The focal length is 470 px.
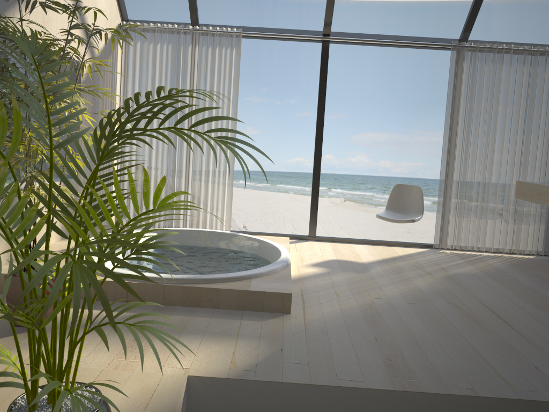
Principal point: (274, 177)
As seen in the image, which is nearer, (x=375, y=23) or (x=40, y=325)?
(x=40, y=325)

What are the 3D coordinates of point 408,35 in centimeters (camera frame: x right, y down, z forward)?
(412, -436, 1455)

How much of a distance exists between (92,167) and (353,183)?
38.1 ft

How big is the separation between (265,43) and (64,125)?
13.0 metres

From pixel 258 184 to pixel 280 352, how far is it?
42.4ft

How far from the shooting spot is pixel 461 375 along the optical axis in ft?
7.09

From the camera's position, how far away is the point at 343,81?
1494 centimetres

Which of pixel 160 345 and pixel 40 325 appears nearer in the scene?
pixel 40 325

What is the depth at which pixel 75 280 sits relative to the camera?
0.98m

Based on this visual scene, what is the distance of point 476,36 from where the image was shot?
46.2 feet

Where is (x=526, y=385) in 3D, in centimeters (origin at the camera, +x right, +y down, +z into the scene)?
(112, 92, 210)

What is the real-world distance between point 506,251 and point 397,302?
2320mm

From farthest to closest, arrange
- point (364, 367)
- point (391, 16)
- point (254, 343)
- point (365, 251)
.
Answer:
point (391, 16)
point (365, 251)
point (254, 343)
point (364, 367)

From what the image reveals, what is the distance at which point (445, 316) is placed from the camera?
2929mm

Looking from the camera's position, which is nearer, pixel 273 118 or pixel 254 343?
pixel 254 343

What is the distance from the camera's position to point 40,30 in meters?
3.25

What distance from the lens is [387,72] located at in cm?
1474

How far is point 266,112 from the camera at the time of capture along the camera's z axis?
49.3 feet

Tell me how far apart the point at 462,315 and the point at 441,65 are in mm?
12793

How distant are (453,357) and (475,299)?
43.5 inches

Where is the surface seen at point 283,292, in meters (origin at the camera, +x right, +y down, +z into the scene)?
(0.05, 0.68, 2.79)

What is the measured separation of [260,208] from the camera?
50.0ft

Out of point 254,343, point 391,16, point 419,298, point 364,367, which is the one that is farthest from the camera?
point 391,16
